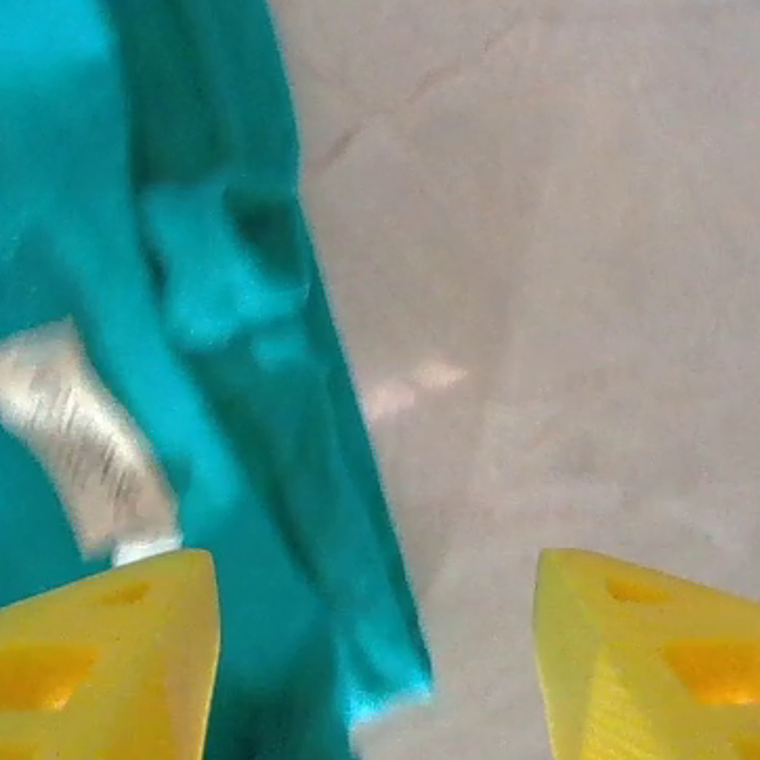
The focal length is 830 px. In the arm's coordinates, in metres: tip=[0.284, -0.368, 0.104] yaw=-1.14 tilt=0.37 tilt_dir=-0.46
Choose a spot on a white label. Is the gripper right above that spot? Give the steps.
White label: at (78, 439)
Where the gripper would land: (277, 412)
Offset right in the picture ≈ -0.033 m
Offset up in the picture ≈ 0.001 m
Picture right, in the arm's axes = (cos(yaw), sin(yaw)) = (cos(-1.14), sin(-1.14)) = (0.418, -0.909)
Picture up, in the arm's axes = (-sin(yaw), cos(yaw)) = (0.909, 0.418)
Move = offset right × picture right + offset up × picture up = -0.033 × (0.418, -0.909) + 0.001 × (0.909, 0.418) = (-0.013, 0.030) m
New position = tip + move = (0.284, -0.368) + (-0.013, 0.030) = (0.271, -0.338) m
Distance to move = √((-0.013)² + 0.030²) = 0.033 m
Lined up (within 0.02 m)? 0.033 ≥ 0.02, so no
